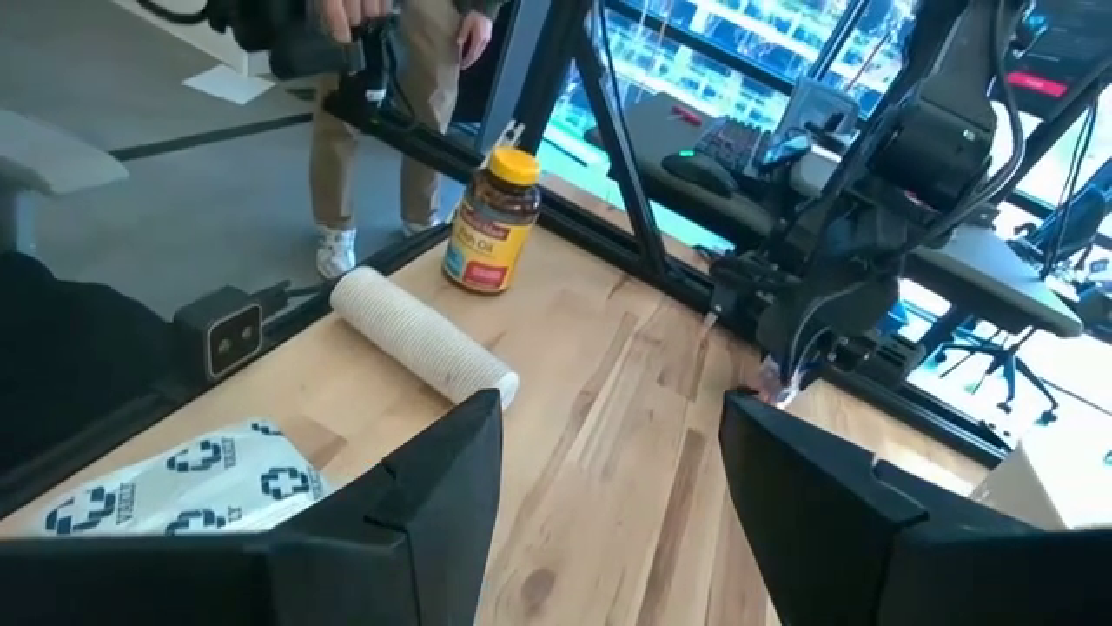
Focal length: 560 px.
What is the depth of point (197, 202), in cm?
183.3
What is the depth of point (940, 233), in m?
0.40
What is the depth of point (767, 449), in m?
0.08
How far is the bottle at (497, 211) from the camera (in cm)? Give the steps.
Real span ≈ 14.3 cm
Edges: (467, 289), (521, 149)
Apparent span = sqrt((521 - 467)^2 + (289 - 149)^2) = 150 px
Depth = focal length * real span / apparent span = 560 * 14.3 / 150 = 53.4 cm
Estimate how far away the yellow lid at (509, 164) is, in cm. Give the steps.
Real span ≈ 4.6 cm
Edges: (491, 158), (538, 174)
Apparent span = sqrt((538 - 491)^2 + (174 - 158)^2) = 50 px
Depth = focal length * real span / apparent span = 560 * 4.6 / 50 = 51.5 cm
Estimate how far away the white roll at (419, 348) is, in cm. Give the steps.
Real span ≈ 4.5 cm
Edges: (406, 366), (442, 319)
Apparent span = sqrt((442 - 406)^2 + (366 - 319)^2) = 59 px
Depth = focal length * real span / apparent span = 560 * 4.5 / 59 = 42.7 cm
